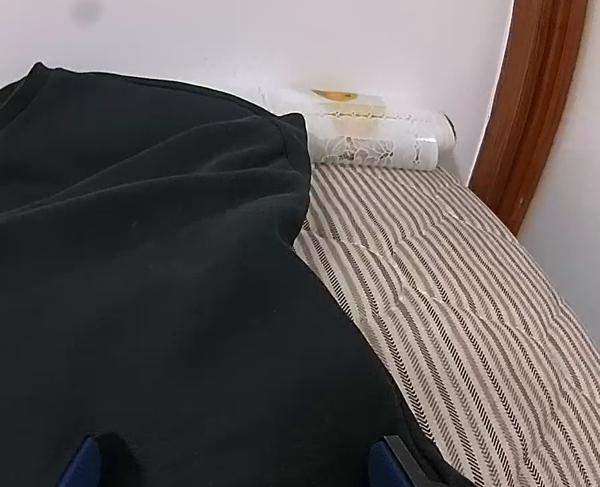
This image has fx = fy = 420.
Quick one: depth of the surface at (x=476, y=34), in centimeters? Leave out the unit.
35.6
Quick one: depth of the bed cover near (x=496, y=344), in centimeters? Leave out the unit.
21.0
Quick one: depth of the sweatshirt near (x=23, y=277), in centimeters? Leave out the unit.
14.9
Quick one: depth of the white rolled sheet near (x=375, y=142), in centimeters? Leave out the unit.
33.8
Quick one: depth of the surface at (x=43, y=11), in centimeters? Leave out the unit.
25.5
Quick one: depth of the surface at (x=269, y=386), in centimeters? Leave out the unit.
12.4
